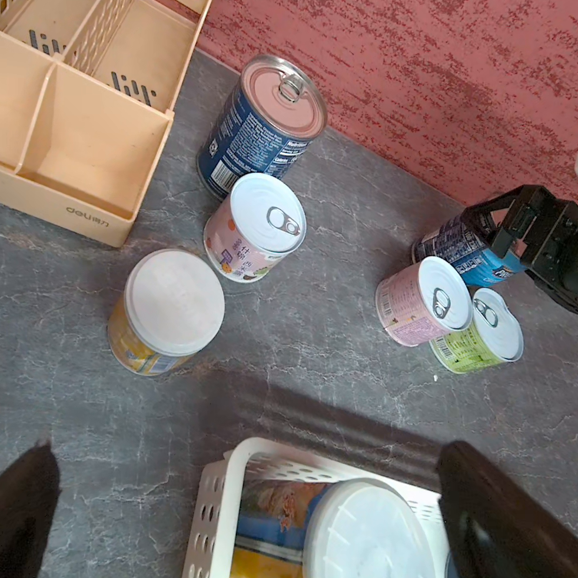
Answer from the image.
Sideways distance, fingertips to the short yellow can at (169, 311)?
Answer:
Around 0.049 metres left.
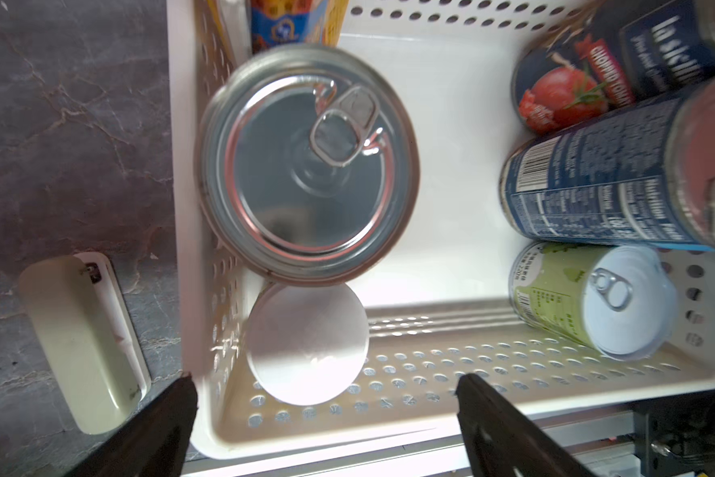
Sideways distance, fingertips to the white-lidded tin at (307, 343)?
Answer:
Around 0.010 metres left.
